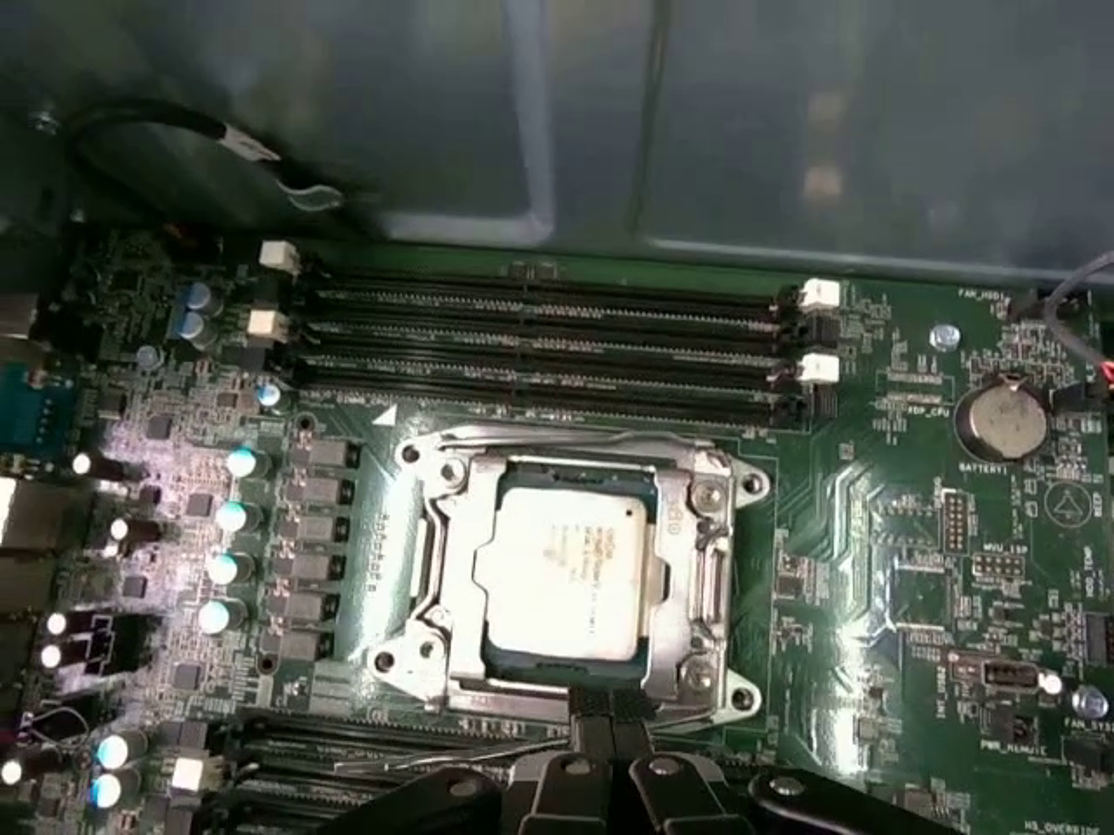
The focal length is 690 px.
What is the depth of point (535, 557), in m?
0.179
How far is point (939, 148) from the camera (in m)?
0.141
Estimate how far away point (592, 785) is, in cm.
10.3
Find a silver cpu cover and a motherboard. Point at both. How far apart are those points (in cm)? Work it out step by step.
Silver cpu cover: at (559, 574), depth ≈ 17.8 cm
Motherboard: at (404, 491), depth ≈ 19.1 cm
Difference in the image plane ≈ 4.7 cm
Depth difference = 19.1 - 17.8 = 1.3 cm
Straight-line distance = √(difference in the image plane² + depth difference²) = √(4.7² + 1.3²) = 4.9 cm
